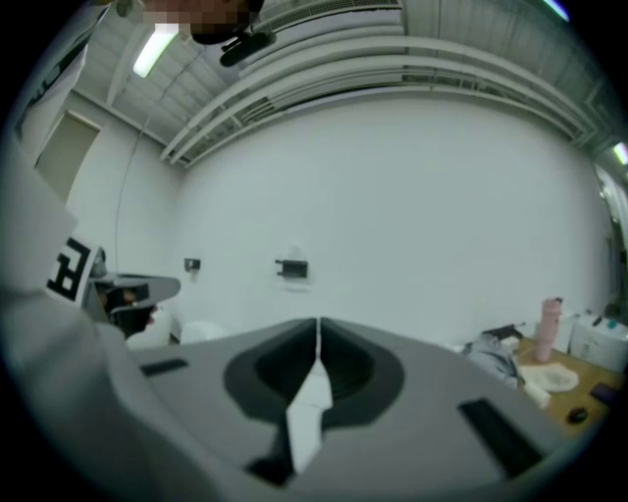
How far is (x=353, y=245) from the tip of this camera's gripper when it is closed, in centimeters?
72.7

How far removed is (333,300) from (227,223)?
1.10m

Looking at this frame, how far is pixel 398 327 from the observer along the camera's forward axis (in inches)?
25.33

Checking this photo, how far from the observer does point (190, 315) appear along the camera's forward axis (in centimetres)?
120.5

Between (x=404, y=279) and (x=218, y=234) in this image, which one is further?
(x=218, y=234)

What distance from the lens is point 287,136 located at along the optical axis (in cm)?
115.1

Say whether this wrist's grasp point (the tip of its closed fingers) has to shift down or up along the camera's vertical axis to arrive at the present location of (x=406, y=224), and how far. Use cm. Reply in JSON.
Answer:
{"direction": "up", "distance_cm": 17.3}

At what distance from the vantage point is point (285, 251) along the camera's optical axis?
0.90m

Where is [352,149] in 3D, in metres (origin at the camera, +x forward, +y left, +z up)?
(0.910, -0.253, 0.678)

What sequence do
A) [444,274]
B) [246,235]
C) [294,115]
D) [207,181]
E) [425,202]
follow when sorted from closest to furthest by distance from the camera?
[444,274], [425,202], [246,235], [294,115], [207,181]

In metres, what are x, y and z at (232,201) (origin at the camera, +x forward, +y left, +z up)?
(1.224, 0.782, 0.413)

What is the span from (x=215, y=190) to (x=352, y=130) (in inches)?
58.23

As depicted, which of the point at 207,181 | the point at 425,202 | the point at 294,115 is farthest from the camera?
the point at 207,181

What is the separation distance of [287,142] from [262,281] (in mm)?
1177

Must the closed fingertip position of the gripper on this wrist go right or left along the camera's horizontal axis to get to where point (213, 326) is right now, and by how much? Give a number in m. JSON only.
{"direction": "left", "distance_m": 0.691}

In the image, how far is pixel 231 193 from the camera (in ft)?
4.11

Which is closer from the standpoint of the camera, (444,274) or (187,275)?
(444,274)

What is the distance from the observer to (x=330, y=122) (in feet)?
3.38

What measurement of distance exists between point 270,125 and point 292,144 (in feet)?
1.88

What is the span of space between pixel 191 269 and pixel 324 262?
134.7cm

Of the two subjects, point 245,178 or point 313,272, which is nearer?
point 313,272

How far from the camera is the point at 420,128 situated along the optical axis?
0.77 metres

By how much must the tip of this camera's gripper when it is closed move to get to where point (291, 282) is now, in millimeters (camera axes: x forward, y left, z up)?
(776, 145, -174)

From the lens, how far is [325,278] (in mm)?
819

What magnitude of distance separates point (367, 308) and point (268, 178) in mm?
1169

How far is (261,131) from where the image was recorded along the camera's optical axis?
4.324ft

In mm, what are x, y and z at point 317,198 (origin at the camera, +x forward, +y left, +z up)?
(928, -5, 309)
